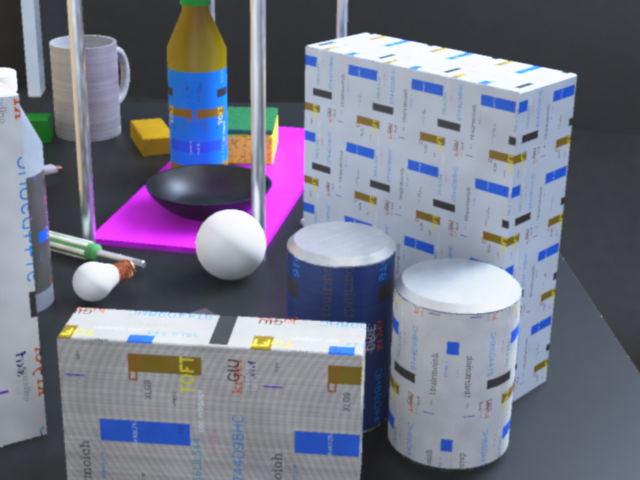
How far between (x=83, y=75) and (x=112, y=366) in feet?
1.253

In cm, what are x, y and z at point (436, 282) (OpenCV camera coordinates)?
(6.8, 2.5, 66.9)

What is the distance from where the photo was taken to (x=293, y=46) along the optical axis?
154.29 inches

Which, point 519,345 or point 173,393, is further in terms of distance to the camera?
point 519,345

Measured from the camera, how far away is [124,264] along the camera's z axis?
2.982 feet

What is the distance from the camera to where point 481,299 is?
2.126 ft

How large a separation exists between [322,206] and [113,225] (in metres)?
0.298

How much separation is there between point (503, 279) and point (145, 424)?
223 mm

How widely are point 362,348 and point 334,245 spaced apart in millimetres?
85

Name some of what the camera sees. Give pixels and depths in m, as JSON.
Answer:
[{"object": "bowl", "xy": [203, 189], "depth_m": 1.102}, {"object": "box", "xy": [210, 397], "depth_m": 0.635}]

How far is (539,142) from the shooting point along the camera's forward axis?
2.285 feet

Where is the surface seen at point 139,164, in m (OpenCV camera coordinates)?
(-0.190, -0.080, 1.213)

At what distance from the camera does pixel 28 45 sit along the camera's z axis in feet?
13.163

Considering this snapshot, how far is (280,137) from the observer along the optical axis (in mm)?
1294

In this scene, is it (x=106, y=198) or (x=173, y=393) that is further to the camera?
(x=106, y=198)

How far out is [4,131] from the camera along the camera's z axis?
636mm

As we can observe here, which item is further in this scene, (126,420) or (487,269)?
(487,269)

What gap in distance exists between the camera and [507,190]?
68.9cm
